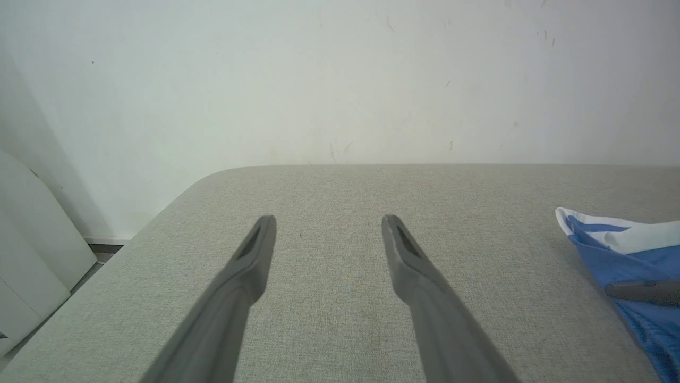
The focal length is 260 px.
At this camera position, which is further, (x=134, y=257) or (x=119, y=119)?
(x=119, y=119)

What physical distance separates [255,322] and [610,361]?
0.264 metres

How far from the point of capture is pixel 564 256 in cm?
24.3

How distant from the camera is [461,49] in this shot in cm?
48.1

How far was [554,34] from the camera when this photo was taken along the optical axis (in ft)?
1.472

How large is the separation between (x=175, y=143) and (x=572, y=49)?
2.880 ft

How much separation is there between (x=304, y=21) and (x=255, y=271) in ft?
1.792

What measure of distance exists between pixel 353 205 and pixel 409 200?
0.249ft

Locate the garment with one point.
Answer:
(632,260)

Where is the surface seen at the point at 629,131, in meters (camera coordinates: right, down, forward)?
(0.613, -0.151, 0.516)

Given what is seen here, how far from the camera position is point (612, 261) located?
0.658ft

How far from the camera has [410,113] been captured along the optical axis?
0.552 meters

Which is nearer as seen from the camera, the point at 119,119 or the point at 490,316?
the point at 490,316

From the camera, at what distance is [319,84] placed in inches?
21.38

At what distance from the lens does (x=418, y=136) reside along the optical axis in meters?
0.578

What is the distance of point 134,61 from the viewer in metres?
0.554

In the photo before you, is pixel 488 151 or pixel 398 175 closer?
pixel 398 175

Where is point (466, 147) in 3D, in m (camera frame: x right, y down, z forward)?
(0.283, -0.125, 0.578)
